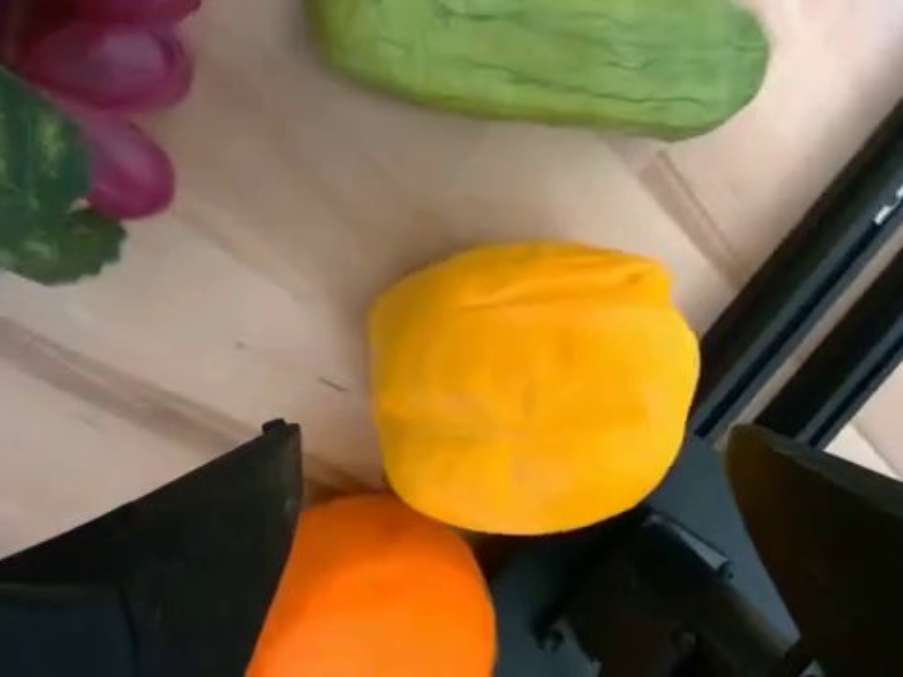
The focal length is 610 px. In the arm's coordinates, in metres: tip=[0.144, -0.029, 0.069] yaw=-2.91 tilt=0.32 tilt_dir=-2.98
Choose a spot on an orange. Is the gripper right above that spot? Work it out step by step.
Orange: pixel (379, 593)
Where the gripper would land: (467, 370)
Error right in the image ≈ -0.023 m
Error up in the image ≈ -0.062 m
Image right, in the arm's axes = (cos(yaw), sin(yaw)) = (cos(-2.91), sin(-2.91)) = (-0.973, -0.230)
Image up, in the arm's axes = (-sin(yaw), cos(yaw)) = (0.230, -0.973)
Move = error right × image right + error up × image up = -0.023 × (-0.973, -0.230) + (-0.062) × (0.230, -0.973) = (0.008, 0.066) m
New position = tip + move = (0.144, -0.029) + (0.008, 0.066) = (0.152, 0.037) m
Distance to move = √(0.008² + 0.066²) = 0.066 m
Lined up (within 0.02 m)? 0.066 ≥ 0.02, so no
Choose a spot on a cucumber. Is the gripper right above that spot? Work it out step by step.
Cucumber: pixel (538, 55)
Where the gripper would land: (467, 370)
Error right in the image ≈ 0.022 m
Error up in the image ≈ 0.067 m
Image right, in the arm's axes = (cos(yaw), sin(yaw)) = (cos(-2.91), sin(-2.91)) = (-0.973, -0.230)
Image up, in the arm's axes = (-sin(yaw), cos(yaw)) = (0.230, -0.973)
Move = error right × image right + error up × image up = 0.022 × (-0.973, -0.230) + 0.067 × (0.230, -0.973) = (-0.006, -0.070) m
New position = tip + move = (0.144, -0.029) + (-0.006, -0.070) = (0.138, -0.099) m
Distance to move = √((-0.006)² + (-0.070)²) = 0.070 m
Lined up (within 0.02 m)? 0.070 ≥ 0.02, so no
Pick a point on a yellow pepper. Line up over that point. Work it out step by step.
Yellow pepper: pixel (533, 384)
Where the gripper would land: (467, 370)
Error right in the image ≈ 0.014 m
Error up in the image ≈ -0.004 m
Image right, in the arm's axes = (cos(yaw), sin(yaw)) = (cos(-2.91), sin(-2.91)) = (-0.973, -0.230)
Image up, in the arm's axes = (-sin(yaw), cos(yaw)) = (0.230, -0.973)
Move = error right × image right + error up × image up = 0.014 × (-0.973, -0.230) + (-0.004) × (0.230, -0.973) = (-0.015, 0.001) m
New position = tip + move = (0.144, -0.029) + (-0.015, 0.001) = (0.129, -0.028) m
Distance to move = √((-0.015)² + 0.001²) = 0.015 m
Lined up already (within 0.02 m)? 0.015 < 0.02, so yes
